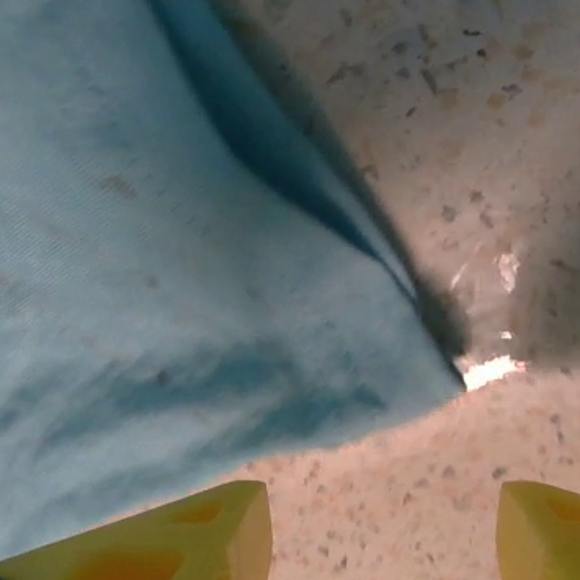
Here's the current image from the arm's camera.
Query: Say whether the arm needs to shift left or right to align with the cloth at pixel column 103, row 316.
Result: Left
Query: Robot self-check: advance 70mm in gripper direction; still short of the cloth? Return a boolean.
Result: False
